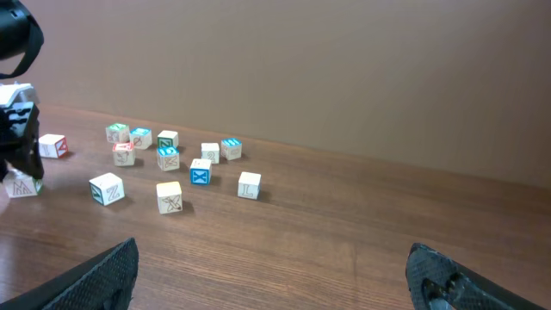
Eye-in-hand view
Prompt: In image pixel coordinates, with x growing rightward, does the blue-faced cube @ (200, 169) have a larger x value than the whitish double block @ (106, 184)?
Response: Yes

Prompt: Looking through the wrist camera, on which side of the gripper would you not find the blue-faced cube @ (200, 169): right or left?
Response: Right

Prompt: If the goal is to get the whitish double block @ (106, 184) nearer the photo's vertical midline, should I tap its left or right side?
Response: Left

